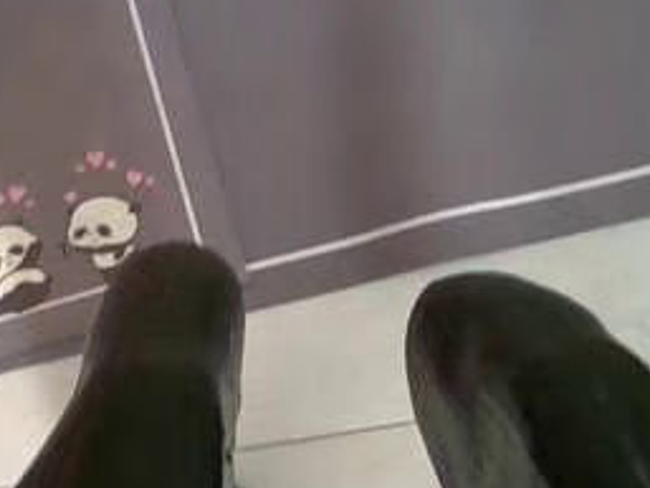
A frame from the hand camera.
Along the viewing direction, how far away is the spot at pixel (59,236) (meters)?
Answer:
Maybe 0.653 m.
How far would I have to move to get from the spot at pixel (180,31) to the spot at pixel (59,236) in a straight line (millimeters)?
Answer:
Close to 157 mm.
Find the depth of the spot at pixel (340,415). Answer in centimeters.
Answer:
Roughly 64.9 cm.
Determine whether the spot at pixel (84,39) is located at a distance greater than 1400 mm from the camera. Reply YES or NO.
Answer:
NO
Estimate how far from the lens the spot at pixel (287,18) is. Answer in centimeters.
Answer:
66.6 cm from the camera.
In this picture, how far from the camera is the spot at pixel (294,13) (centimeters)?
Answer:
66.6 cm.
